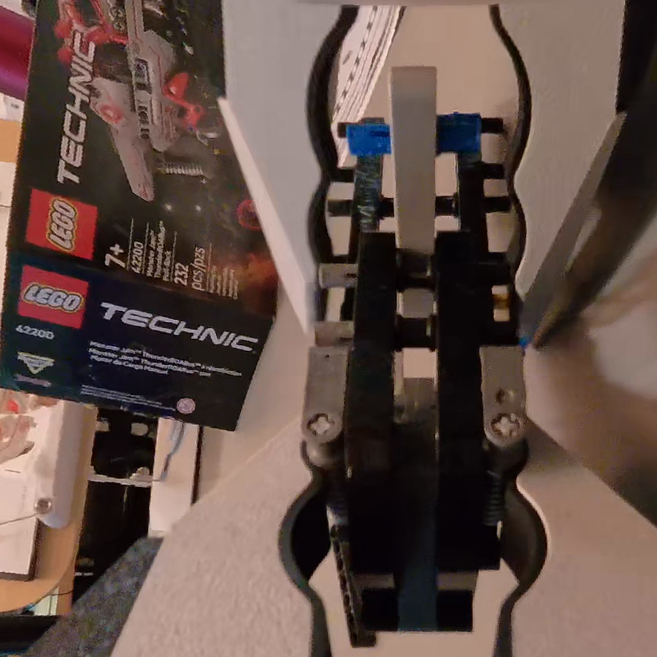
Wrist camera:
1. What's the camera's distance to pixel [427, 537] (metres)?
0.105 metres
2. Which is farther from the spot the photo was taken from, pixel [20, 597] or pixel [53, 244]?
pixel [20, 597]
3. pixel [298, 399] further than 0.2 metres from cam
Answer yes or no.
yes
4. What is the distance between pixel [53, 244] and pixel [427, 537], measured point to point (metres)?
0.301 metres
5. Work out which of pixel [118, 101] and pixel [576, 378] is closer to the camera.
pixel [576, 378]
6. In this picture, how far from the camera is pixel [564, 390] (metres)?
0.162 metres
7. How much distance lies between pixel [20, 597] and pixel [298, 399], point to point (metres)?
0.253 metres
